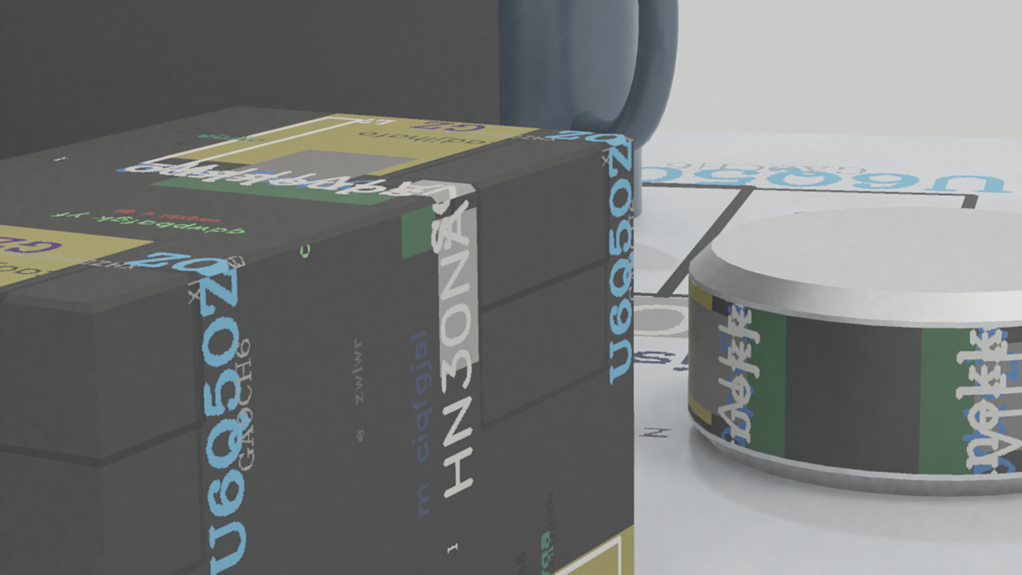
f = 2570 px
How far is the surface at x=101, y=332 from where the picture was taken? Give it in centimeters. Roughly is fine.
About 26 cm
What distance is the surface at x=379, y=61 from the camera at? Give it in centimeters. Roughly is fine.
About 55 cm
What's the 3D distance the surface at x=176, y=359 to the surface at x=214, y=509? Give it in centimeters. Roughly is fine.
About 2 cm
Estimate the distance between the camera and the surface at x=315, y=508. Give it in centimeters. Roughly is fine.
About 29 cm
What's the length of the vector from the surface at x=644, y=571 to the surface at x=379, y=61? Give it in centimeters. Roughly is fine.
About 19 cm
